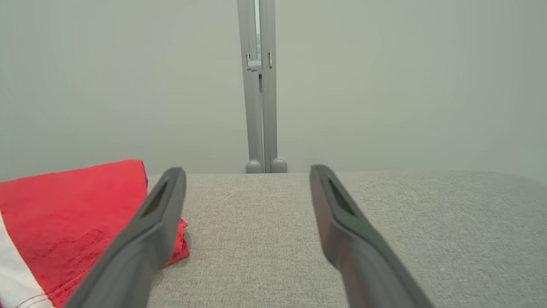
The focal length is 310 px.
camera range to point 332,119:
782 mm
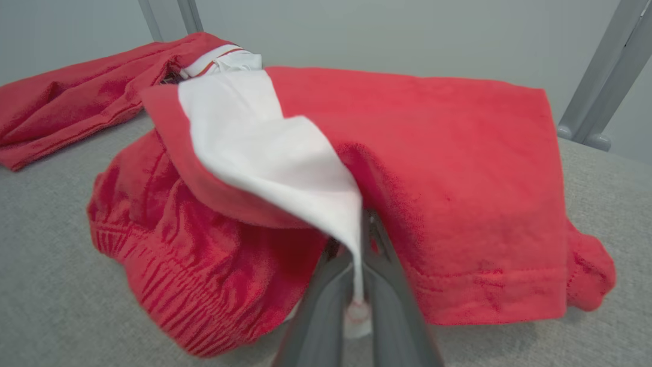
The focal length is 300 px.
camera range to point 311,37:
723 mm
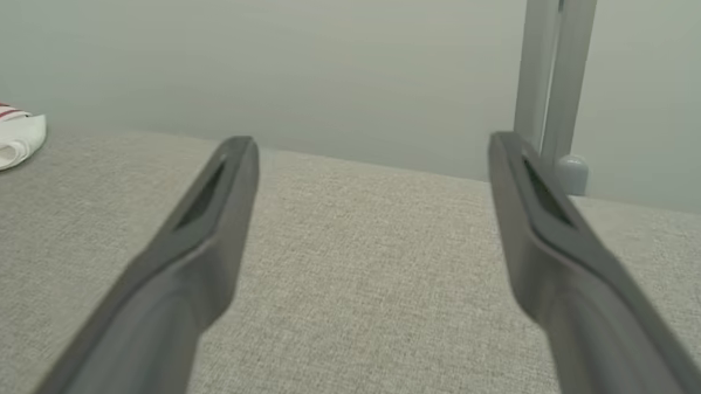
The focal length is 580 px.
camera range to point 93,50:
861 mm
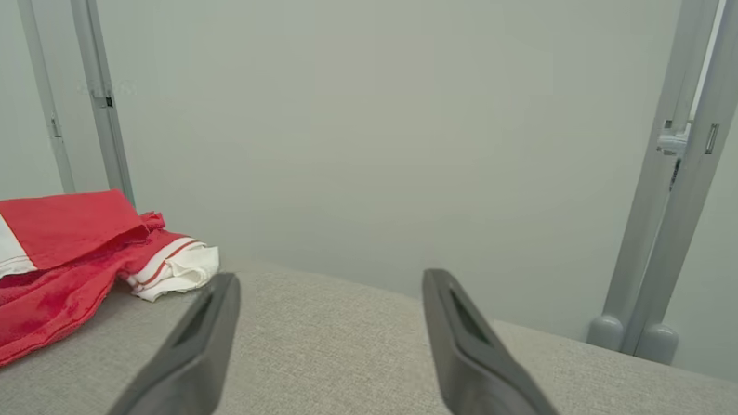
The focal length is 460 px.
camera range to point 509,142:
656 mm
